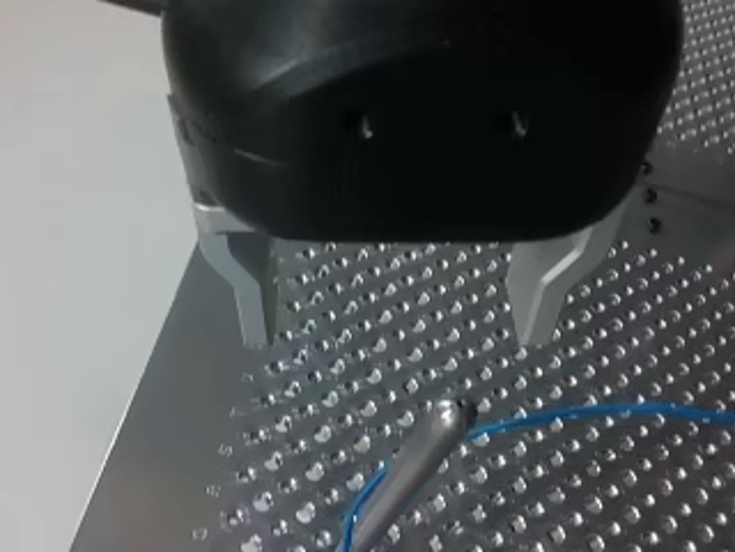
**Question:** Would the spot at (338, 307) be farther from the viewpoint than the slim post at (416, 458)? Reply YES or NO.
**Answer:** YES

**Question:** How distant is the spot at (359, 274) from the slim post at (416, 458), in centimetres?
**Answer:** 21.4

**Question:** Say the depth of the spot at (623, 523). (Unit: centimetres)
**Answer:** 34.8

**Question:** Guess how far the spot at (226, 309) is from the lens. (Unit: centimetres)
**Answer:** 36.8

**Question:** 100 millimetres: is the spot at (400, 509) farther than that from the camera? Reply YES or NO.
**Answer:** YES

